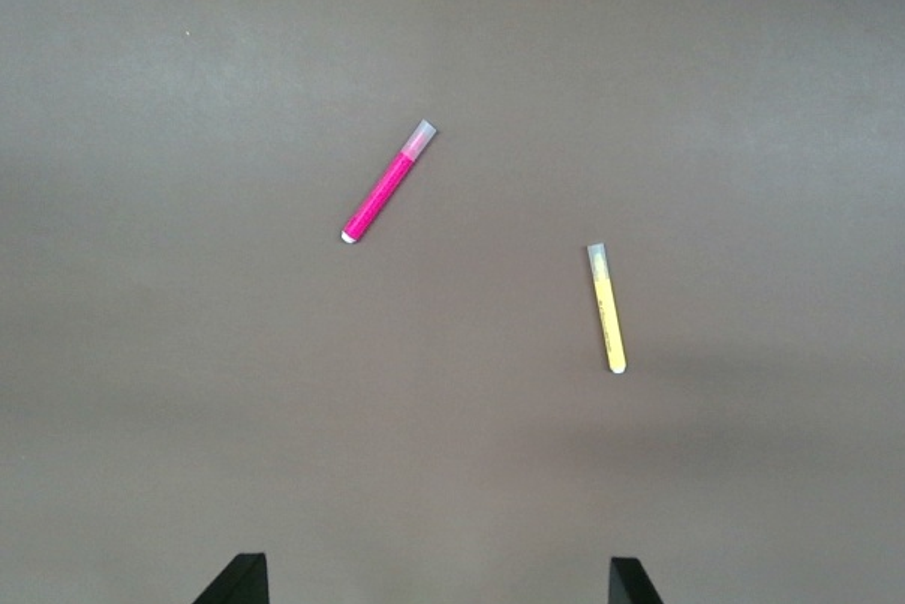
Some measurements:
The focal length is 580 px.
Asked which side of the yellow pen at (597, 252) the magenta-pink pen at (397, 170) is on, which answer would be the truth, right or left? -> Left
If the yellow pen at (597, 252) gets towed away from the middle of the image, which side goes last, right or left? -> Left
